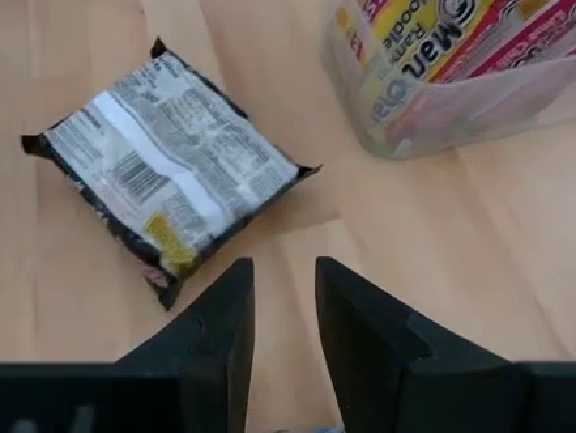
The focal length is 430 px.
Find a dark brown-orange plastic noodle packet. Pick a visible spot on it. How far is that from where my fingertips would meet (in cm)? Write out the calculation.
Where the fingertips would meet: at (292, 274), depth: about 10.9 cm
Dark brown-orange plastic noodle packet: at (169, 162), depth: about 23.4 cm
Forward = object depth - fingertip depth = 23.4 - 10.9 = 12.5 cm
Right of the fingertips: about -5.6 cm
Down from the fingertips: about -4.0 cm
Distance = sqrt(forward^2 + right^2 + down^2) = sqrt(12.5^2 + (-5.6)^2 + (-4.0)^2) = 14.3 cm
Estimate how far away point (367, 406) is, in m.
0.072
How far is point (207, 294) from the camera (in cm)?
8.2
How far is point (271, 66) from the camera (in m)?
0.318
